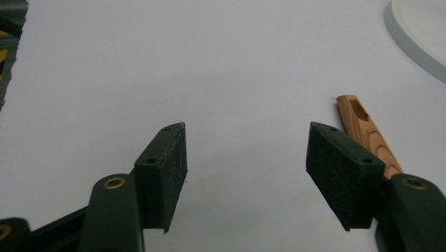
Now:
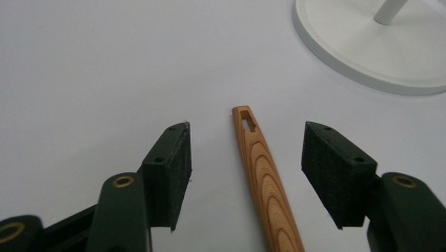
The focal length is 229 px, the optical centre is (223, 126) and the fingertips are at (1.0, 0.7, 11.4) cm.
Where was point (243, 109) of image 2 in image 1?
[352, 98]
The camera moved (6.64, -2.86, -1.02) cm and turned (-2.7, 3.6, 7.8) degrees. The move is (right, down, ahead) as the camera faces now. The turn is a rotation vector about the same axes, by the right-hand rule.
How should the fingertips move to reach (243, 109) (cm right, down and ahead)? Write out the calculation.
Same point in image 1: (352, 98)
Lens distortion: small
Without the rotation = (352, 98) rotated by (2.7, -3.6, -7.8) degrees = (329, 72)
Shift in x = 329 - 243 = 86 px
Pixels from centre = 329 - 223 = 106 px
Depth = (focal length * move right - pixels from centre * move ahead) / shift = (229 * 6.64 - 106 * (-1.02)) / 86 = (1520.56 - (-108.12)) / 86 = 1628.68 / 86 = 18.9 cm
Right of the camera = (x - centre x) * depth / focal length = (243 - 223) * 18.9 / 229 = 1.7 cm
Down from the camera = (y - centre y) * depth / focal length = (109 - 126) * 18.9 / 229 = -1.4 cm
Offset = (right, down, depth) - fingertips = (1.7, -1.4, 18.9) - (1.0, 0.7, 11.4) = (0.7, -2.1, 7.5) cm
Between the fingers? no
